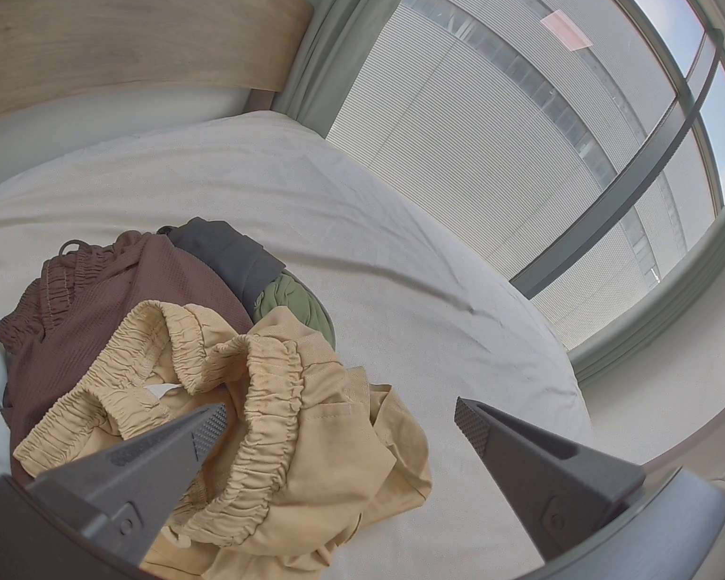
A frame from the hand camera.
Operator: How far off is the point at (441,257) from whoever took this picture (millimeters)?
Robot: 777 millimeters
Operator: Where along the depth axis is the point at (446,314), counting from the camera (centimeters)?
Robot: 55.3 centimeters
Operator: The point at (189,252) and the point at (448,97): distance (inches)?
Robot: 46.0 inches
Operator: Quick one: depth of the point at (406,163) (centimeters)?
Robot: 106.7 centimeters
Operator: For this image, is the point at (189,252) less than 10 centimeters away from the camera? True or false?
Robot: False
